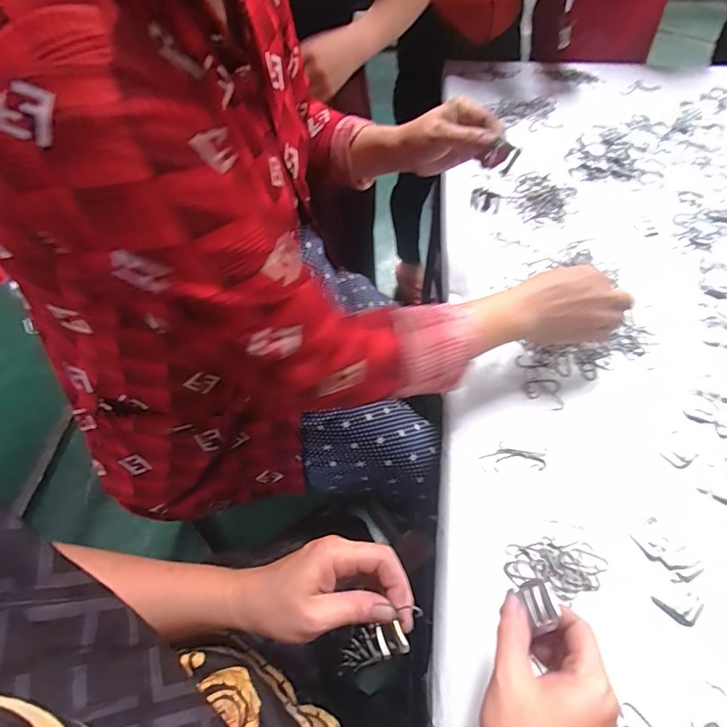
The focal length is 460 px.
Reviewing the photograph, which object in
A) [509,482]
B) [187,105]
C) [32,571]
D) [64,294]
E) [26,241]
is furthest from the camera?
[509,482]

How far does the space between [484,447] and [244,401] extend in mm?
260

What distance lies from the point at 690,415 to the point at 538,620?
0.311 m

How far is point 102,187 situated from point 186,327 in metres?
0.097

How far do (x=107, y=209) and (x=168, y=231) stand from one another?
32 mm

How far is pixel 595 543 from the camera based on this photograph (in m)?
0.407

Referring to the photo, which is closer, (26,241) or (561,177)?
(26,241)

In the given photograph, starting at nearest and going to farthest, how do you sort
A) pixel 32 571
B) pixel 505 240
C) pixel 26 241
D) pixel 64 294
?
1. pixel 32 571
2. pixel 26 241
3. pixel 64 294
4. pixel 505 240

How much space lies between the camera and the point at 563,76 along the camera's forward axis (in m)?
0.989

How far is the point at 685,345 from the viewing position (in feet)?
1.779

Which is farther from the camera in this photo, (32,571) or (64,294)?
(64,294)

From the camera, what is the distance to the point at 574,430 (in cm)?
47.2

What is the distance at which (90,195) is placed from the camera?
24.1cm

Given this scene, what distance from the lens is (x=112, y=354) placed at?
0.438m

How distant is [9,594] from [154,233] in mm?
186

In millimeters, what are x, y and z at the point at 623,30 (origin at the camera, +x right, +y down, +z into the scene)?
(555, -711, 990)

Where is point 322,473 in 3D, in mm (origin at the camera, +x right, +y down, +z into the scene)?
(-53, 143, 604)

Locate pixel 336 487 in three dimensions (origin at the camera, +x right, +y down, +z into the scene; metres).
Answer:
(-0.036, 0.170, 0.634)

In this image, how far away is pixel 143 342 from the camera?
0.425 metres

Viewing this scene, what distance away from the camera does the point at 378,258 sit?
1.828 m

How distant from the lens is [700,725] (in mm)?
333

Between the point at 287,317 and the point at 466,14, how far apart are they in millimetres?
977
